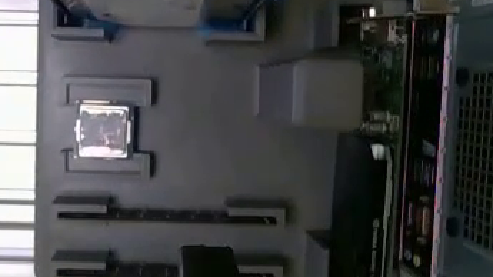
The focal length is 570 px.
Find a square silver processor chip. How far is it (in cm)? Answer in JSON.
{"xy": [103, 124], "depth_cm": 35.2}
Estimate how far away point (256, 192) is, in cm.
36.5
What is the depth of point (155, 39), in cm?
36.0
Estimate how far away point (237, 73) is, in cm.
36.2
